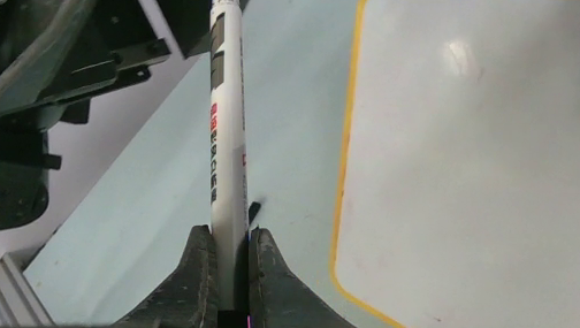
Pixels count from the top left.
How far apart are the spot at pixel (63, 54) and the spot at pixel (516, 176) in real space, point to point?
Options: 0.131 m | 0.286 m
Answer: 0.286 m
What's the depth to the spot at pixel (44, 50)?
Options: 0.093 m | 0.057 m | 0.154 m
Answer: 0.154 m
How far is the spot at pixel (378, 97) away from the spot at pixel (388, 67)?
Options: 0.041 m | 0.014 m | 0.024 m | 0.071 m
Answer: 0.024 m
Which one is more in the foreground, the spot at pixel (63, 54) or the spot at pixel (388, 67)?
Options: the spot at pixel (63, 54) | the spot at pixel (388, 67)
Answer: the spot at pixel (63, 54)
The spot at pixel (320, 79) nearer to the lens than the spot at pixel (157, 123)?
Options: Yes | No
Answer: Yes
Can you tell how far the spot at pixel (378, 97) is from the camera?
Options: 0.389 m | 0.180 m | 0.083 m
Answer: 0.389 m
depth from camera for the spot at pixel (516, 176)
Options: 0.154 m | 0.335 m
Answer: 0.335 m
